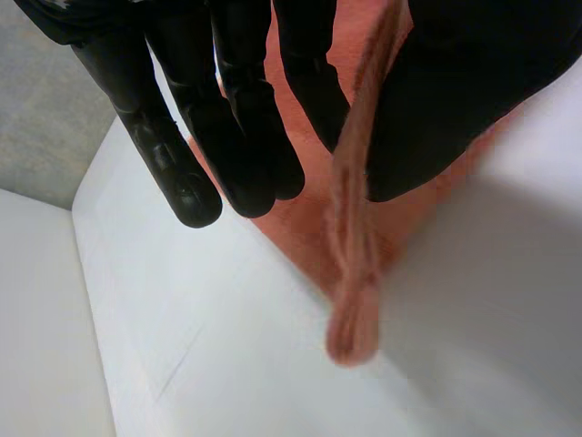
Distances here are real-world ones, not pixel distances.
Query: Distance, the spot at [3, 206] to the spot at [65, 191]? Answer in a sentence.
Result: Between the spot at [3, 206] and the spot at [65, 191], the distance is 11.3 cm.
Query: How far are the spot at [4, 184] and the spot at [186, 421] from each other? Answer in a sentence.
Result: In the real scene, the spot at [4, 184] and the spot at [186, 421] are separated by 60.0 cm, point to point.
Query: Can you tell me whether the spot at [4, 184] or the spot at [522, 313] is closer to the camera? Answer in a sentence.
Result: Of the two, the spot at [4, 184] and the spot at [522, 313], the one nearest the camera is the spot at [522, 313].
